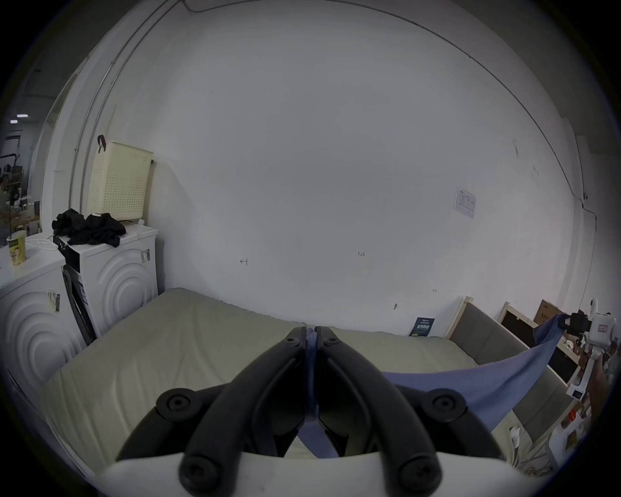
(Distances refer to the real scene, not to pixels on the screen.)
<question>How far are the point at (425, 139) and the point at (313, 194) from each other?</question>
<answer>Approximately 793 mm.</answer>
<question>What is the direct line distance between the point at (368, 256) and the point at (367, 152)?</question>
<answer>Approximately 591 mm.</answer>
<question>Depth estimate for the point at (271, 125), please.</question>
<answer>Approximately 866 mm.</answer>
